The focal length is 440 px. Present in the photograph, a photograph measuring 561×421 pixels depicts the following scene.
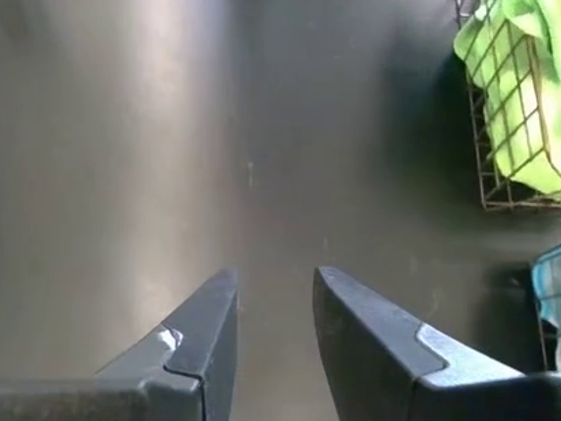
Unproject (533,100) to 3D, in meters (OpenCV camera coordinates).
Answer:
(0.173, -0.076, 0.317)

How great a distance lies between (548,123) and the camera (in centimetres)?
31.0

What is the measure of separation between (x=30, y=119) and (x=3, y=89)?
1.60 inches

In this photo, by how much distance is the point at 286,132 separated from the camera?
0.397m

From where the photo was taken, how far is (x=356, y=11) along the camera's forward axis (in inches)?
17.60

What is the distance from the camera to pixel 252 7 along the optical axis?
0.434 meters

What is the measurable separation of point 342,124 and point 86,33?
253 millimetres

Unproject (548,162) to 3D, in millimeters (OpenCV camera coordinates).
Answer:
(179, -32, 311)

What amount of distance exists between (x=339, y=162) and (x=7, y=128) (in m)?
0.291

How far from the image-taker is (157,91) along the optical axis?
39.4cm

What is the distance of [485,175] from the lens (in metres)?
0.407

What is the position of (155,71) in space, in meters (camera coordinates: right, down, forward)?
(-0.115, -0.127, 0.400)

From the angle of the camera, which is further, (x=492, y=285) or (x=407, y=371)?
(x=492, y=285)

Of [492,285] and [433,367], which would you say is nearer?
[433,367]

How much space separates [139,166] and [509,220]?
0.324 meters

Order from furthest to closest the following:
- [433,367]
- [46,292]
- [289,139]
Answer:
[289,139] > [46,292] > [433,367]

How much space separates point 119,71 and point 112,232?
15.2 centimetres

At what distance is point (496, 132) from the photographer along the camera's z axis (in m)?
0.364

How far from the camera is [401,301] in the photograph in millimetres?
364

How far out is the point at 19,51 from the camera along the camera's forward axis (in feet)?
1.275

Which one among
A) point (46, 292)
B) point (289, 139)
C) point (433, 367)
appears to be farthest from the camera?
point (289, 139)

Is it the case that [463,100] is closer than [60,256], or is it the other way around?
[60,256]

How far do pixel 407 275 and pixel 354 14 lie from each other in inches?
10.27
